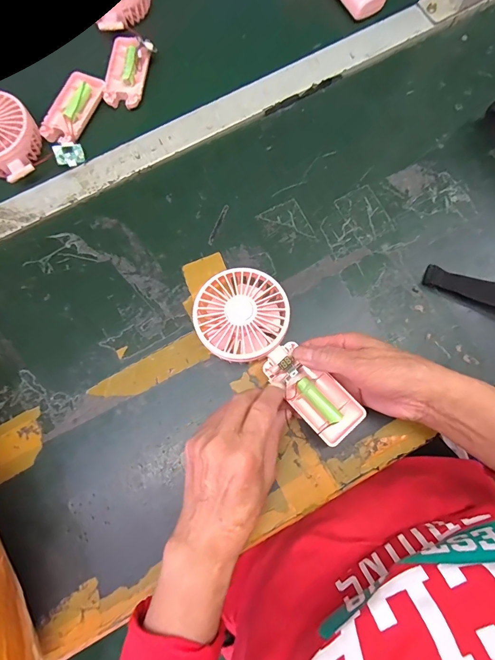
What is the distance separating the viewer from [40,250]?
0.390 metres

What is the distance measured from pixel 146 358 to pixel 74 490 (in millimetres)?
139

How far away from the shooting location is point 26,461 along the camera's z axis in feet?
1.115

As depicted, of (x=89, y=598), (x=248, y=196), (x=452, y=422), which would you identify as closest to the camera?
(x=452, y=422)

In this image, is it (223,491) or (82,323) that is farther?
(82,323)

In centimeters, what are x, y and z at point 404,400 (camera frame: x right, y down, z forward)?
(12.6, 5.6, 28.4)

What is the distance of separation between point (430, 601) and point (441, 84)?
0.519m

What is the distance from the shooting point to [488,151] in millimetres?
402

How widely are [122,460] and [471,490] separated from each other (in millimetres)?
332

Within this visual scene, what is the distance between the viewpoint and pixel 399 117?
427 millimetres

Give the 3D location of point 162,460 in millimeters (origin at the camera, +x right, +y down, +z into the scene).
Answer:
(-81, 124, 337)

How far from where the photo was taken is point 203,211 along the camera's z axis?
1.310ft

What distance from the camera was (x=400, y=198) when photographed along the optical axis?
1.293ft

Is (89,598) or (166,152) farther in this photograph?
(166,152)

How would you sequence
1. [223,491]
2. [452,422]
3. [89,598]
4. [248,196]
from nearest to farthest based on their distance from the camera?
[223,491], [452,422], [89,598], [248,196]

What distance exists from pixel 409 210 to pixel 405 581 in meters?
0.345

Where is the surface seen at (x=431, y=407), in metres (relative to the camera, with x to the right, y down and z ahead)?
(0.145, 0.062, 0.282)

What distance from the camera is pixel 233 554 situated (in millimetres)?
259

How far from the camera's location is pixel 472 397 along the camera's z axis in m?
0.272

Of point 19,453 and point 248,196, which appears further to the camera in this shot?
point 248,196

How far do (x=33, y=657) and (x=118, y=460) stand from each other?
0.493ft

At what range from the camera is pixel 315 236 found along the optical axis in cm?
38.8

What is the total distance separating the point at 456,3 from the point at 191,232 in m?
0.425
